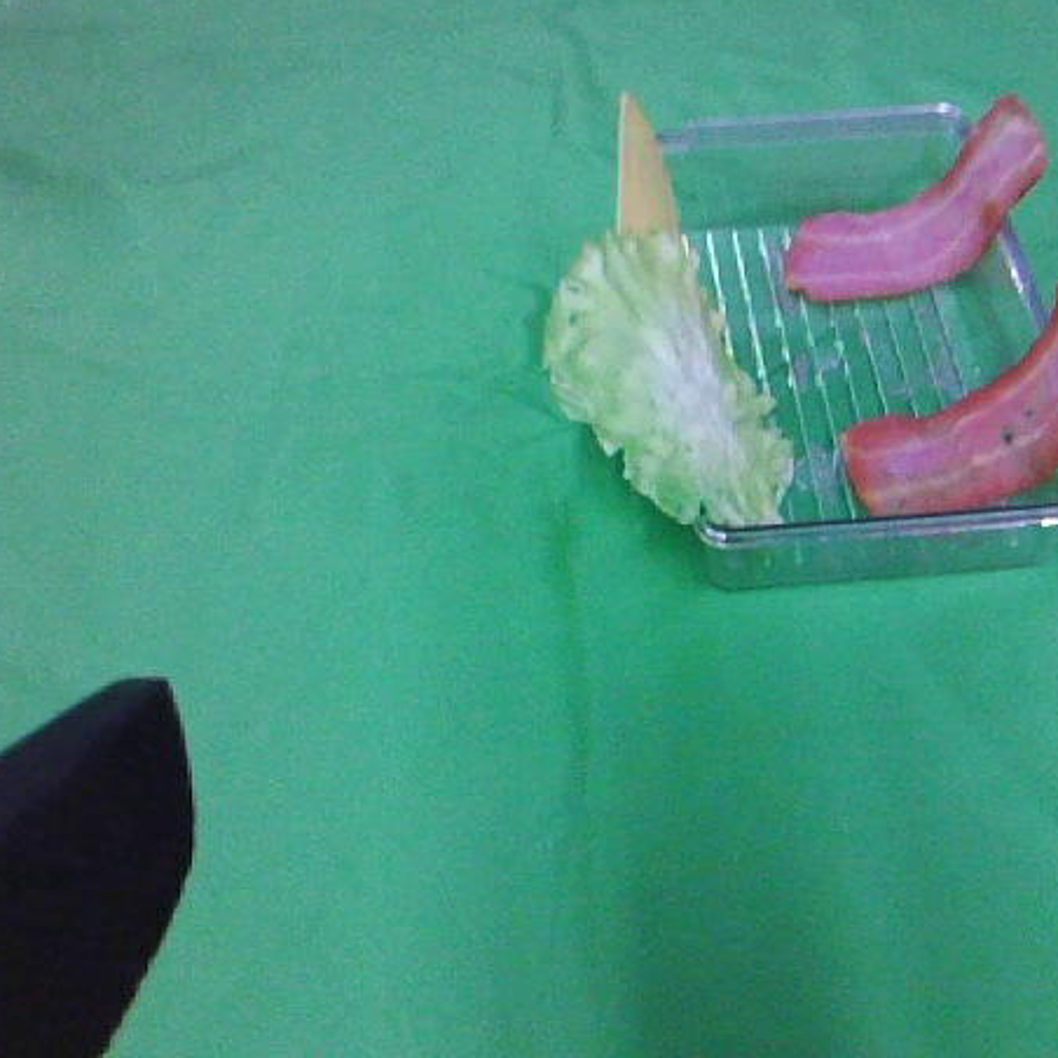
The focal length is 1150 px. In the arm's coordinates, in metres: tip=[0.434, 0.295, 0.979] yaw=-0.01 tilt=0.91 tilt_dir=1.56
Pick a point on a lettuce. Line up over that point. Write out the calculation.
Lettuce: pixel (640, 368)
Going straight down, the gripper lands at: (615, 1008)
Error right in the picture ≈ 0.005 m
Error up in the picture ≈ 0.180 m
Picture right, in the arm's axes = (cos(yaw), sin(yaw)) = (cos(-0.01), sin(-0.01)) = (1.000, -0.010)
Picture up, in the arm's axes = (-sin(yaw), cos(yaw)) = (0.010, 1.000)
Move = error right · picture right + error up · picture up = 0.005 · (1.000, -0.010) + 0.180 · (0.010, 1.000) = (0.007, 0.180) m
Goal = tip + move = (0.434, 0.295) + (0.007, 0.180) = (0.441, 0.475) m
Length of the move = √(0.007² + 0.180²) = 0.180 m
Lined up to begin with (within 0.02 m)? 0.180 ≥ 0.02, so no
